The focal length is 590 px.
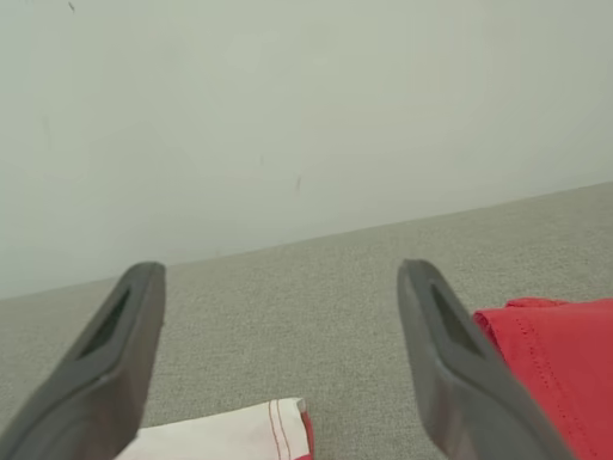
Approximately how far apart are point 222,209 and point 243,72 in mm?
159

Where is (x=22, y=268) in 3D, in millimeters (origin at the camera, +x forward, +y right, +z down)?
(724, -354, 48)

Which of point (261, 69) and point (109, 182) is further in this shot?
point (109, 182)

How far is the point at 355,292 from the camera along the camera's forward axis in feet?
1.330

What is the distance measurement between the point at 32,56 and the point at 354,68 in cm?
33.9

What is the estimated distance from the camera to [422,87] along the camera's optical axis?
59.8cm

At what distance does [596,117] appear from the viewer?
1.966 feet

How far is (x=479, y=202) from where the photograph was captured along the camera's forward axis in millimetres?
648

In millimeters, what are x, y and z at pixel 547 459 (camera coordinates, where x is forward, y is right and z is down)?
(69, 28, 27)

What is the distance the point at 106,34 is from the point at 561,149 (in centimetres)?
48.7

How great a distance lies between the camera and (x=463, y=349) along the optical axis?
87mm

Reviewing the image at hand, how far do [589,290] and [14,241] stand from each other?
2.081 ft

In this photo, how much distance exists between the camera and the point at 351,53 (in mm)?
588

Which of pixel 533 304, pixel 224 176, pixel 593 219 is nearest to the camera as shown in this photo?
pixel 533 304

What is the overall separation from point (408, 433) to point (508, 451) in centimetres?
22.6

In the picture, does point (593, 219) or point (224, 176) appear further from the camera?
point (224, 176)

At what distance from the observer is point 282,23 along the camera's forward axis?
1.901ft

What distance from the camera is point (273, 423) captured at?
286mm

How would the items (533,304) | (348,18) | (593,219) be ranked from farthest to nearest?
(348,18) > (593,219) > (533,304)

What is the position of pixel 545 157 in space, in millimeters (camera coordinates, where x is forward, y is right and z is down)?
(621, 252, -77)

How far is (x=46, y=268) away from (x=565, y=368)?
0.642 meters

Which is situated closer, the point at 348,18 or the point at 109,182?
the point at 348,18

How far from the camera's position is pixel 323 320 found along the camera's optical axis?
0.379 meters
